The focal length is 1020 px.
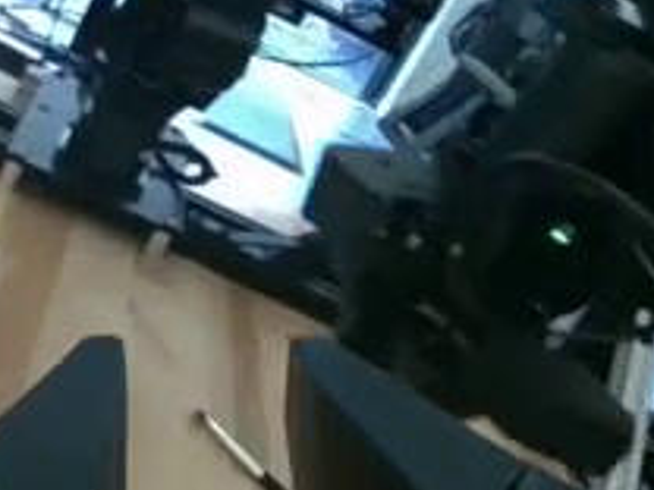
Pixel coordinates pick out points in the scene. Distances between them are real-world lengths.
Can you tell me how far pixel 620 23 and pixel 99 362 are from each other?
1.113ft

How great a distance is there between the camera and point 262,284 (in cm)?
69.7

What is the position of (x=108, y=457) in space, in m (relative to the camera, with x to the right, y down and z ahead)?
(-0.017, 0.017, 0.078)

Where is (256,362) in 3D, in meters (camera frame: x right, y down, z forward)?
(-0.044, 0.069, 0.610)

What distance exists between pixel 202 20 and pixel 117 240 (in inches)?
5.94

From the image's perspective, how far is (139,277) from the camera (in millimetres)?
621

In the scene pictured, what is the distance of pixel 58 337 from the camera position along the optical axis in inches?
20.19

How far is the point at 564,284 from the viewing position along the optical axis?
39.4cm

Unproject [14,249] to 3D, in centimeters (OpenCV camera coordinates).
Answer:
(-18.0, 0.3, 56.6)

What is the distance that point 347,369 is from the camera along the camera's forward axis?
0.100 meters

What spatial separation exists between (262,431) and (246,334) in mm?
101

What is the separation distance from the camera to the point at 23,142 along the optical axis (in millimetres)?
646

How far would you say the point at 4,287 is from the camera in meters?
0.525

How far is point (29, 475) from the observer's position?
71mm

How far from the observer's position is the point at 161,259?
2.167 ft

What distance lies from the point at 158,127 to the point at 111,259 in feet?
0.326
